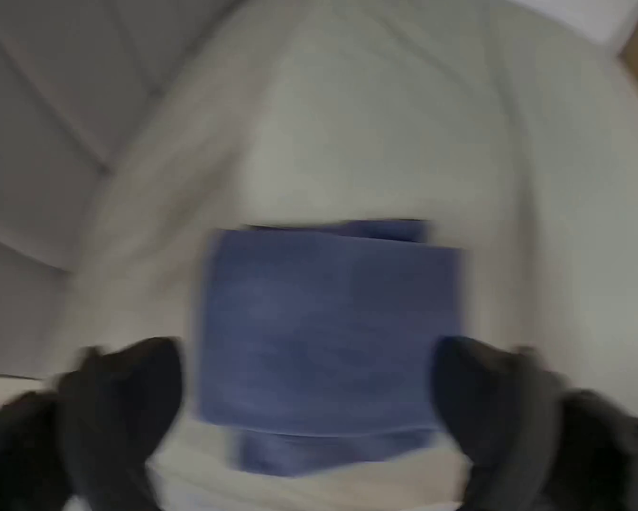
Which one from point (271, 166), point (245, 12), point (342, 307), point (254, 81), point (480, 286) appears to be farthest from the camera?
point (245, 12)

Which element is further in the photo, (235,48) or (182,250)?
(235,48)

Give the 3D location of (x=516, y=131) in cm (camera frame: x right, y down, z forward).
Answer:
(29.1, -16.9, 29.5)

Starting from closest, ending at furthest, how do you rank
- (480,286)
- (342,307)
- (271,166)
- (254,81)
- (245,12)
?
(342,307) → (480,286) → (271,166) → (254,81) → (245,12)

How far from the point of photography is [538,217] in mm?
260

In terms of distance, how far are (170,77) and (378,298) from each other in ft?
1.587

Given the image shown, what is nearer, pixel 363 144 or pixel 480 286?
pixel 480 286

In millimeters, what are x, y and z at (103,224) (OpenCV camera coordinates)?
(-275, -31, 270)

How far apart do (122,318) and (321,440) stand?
23.3 centimetres

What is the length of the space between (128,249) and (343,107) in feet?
1.041

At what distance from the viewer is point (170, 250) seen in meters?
0.259

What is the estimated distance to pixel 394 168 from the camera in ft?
0.923

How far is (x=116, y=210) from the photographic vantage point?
0.904ft

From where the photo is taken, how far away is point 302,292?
21.3cm

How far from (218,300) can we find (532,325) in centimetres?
31.4

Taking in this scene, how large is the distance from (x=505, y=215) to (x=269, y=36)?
483 millimetres

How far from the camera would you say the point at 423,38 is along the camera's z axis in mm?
362

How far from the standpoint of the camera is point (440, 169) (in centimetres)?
27.9

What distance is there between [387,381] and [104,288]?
0.307m

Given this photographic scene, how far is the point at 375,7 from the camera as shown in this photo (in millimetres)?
406

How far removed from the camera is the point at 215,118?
1.030 ft

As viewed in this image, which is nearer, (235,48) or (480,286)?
(480,286)

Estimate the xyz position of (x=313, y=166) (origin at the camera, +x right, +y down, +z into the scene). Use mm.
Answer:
(-6, -97, 285)
